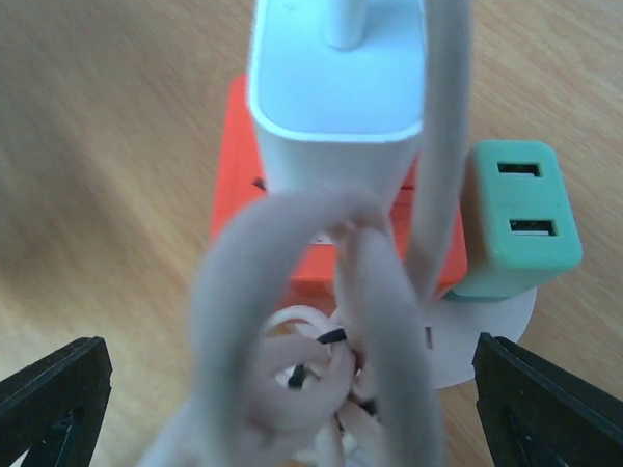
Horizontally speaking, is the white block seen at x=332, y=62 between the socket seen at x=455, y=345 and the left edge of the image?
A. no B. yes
B
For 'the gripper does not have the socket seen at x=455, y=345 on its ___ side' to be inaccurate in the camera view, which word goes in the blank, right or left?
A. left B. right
B
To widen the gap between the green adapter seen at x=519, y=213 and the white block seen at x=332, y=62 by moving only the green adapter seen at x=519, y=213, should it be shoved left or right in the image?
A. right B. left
A
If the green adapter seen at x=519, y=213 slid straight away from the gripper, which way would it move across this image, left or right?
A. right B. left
A
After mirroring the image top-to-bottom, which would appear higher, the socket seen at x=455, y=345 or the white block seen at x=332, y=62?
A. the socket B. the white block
A
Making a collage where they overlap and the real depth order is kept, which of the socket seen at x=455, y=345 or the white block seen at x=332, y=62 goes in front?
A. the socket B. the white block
B
